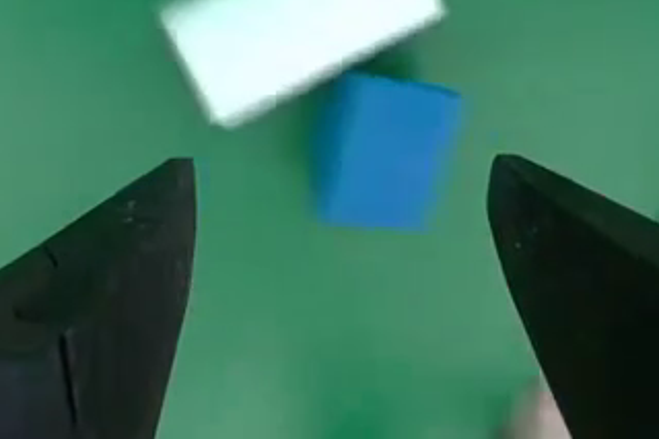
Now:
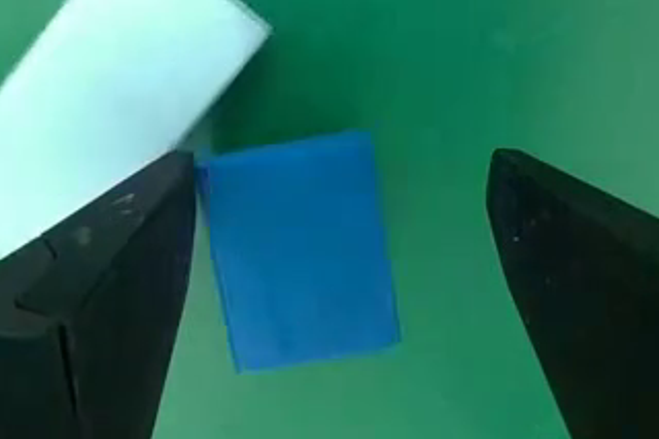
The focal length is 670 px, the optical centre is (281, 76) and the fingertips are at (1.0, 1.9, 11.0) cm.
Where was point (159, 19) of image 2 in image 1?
out of view
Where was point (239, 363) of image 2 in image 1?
[328, 210]
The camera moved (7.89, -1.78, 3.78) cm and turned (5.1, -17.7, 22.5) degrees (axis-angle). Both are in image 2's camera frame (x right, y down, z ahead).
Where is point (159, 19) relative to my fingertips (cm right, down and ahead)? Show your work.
In image 1: out of view, so can't triangulate
Depth ≈ 10.5 cm
Right of the camera = (x - centre x) × depth / focal length = (159 - 281) × 10.5 / 670 = -1.9 cm
Down from the camera = (y - centre y) × depth / focal length = (19 - 76) × 10.5 / 670 = -0.9 cm
From the fingertips = (right, down, depth) - fingertips = (-1.9, -0.9, 10.5) - (1.0, 1.9, 11.0) = (-2.9, -2.8, -0.5) cm
Between the fingers? no
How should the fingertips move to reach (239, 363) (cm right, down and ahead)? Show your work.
In image 1: (328, 210)
Lens distortion: small
With the camera's turn undone = (328, 210) rotated by (-5.1, 17.7, -22.5) degrees = (613, 212)
Shift in x = 613 - 239 = 374 px
Pixels from centre = 613 - 281 = 332 px
Depth = (focal length × move right - pixels from centre × move ahead) / shift = (670 × 7.89 - 332 × 3.78) / 374 = (5286.3 - 1254.96) / 374 = 4031.34 / 374 = 10.8 cm
Right of the camera = (x - centre x) × depth / focal length = (239 - 281) × 10.8 / 670 = -0.7 cm
Down from the camera = (y - centre y) × depth / focal length = (363 - 76) × 10.8 / 670 = 4.6 cm
From the fingertips = (right, down, depth) - fingertips = (-0.7, 4.6, 10.8) - (1.0, 1.9, 11.0) = (-1.7, 2.7, -0.2) cm
Between the fingers? no
